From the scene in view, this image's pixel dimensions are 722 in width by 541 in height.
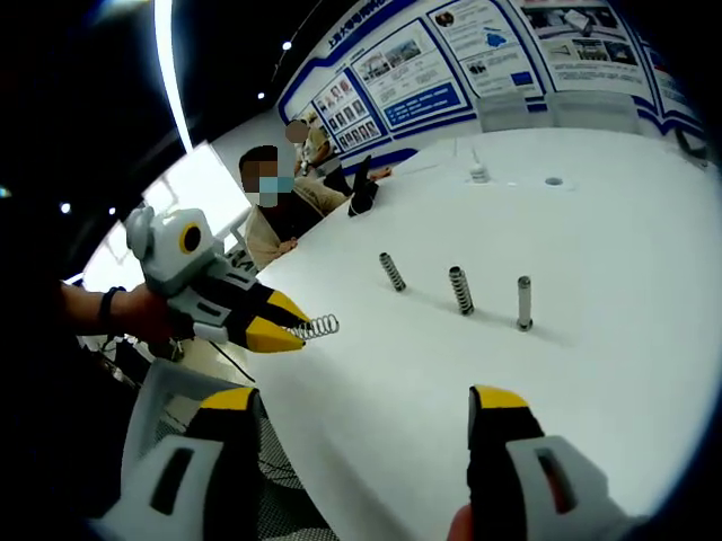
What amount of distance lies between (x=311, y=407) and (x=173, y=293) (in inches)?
7.41

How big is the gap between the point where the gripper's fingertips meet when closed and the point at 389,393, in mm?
98

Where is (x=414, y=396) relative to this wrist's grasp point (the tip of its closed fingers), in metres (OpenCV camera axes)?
(0.041, 0.045, 0.069)

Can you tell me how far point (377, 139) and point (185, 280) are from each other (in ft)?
10.508

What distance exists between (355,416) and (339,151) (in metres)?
4.004

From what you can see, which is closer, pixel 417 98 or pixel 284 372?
pixel 284 372

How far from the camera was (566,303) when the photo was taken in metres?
0.172

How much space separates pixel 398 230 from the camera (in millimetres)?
463

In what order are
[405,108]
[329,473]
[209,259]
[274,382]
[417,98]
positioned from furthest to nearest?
[405,108], [417,98], [274,382], [209,259], [329,473]

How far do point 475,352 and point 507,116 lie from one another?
1.953m

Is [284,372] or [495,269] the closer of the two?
[495,269]

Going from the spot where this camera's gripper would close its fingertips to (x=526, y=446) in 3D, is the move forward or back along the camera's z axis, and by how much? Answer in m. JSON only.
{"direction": "back", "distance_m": 0.069}

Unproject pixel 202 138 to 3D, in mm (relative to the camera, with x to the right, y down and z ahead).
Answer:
(-3082, -2672, 3103)

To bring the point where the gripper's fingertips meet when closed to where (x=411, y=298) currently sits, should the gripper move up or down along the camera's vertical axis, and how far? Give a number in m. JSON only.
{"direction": "up", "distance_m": 0.037}

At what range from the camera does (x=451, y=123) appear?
1894 millimetres

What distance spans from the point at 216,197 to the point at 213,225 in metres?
0.524

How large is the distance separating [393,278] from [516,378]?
0.196m

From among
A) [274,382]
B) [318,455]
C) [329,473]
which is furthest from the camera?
[274,382]

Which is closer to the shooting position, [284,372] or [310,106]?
[284,372]

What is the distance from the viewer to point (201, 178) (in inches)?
128.98

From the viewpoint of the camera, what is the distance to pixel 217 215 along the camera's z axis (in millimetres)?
3612

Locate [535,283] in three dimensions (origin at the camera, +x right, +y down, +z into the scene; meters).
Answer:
(0.186, 0.005, 0.212)

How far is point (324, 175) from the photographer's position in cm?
242.2

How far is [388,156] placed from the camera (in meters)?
2.870

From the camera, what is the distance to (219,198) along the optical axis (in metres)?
3.569

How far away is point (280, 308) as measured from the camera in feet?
0.657

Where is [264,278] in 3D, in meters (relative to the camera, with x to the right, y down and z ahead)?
(-0.299, 0.000, 0.659)
